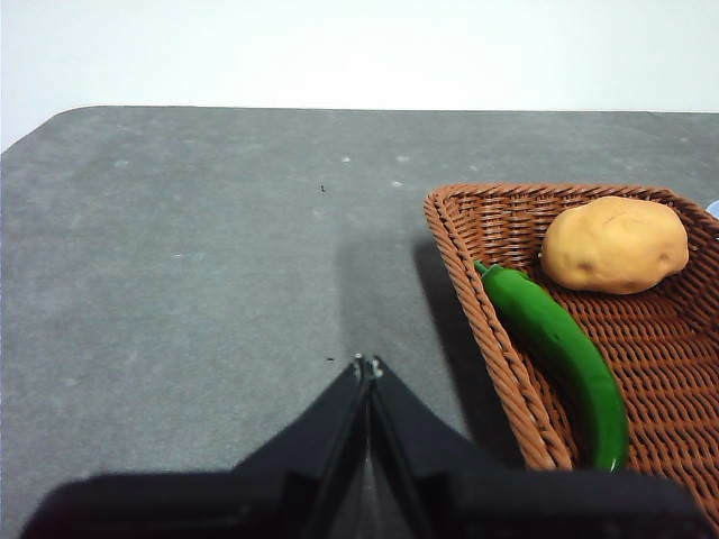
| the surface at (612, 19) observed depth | 723 mm |
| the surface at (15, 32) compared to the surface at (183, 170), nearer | The surface at (183, 170) |
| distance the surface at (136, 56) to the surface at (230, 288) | 479 mm |
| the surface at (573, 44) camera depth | 735 mm |
